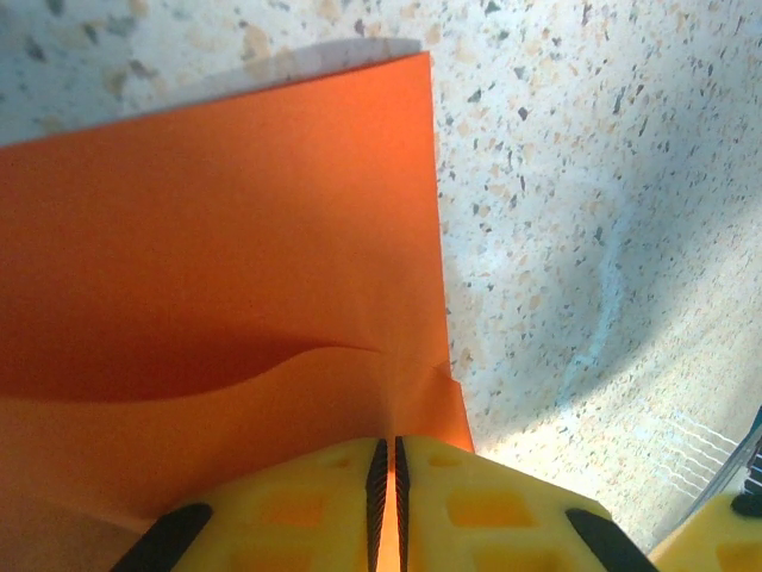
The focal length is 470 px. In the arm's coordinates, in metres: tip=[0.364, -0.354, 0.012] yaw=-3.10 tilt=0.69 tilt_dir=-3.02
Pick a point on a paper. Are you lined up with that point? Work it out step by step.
Paper: at (214, 238)
Where the gripper would land if lowered straight down: (387, 455)
Error right in the picture ≈ -0.027 m
Error up in the picture ≈ 0.052 m
Picture right, in the arm's axes = (cos(yaw), sin(yaw)) = (cos(-3.10), sin(-3.10)) = (-0.999, -0.042)
Picture up, in the arm's axes = (-sin(yaw), cos(yaw)) = (0.042, -0.999)
Move = error right × picture right + error up × picture up = -0.027 × (-0.999, -0.042) + 0.052 × (0.042, -0.999) = (0.029, -0.051) m
New position = tip + move = (0.364, -0.354) + (0.029, -0.051) = (0.393, -0.405) m
Length of the move = √(0.029² + (-0.051)²) = 0.059 m
Lined up (within 0.02 m)? 0.059 ≥ 0.02, so no
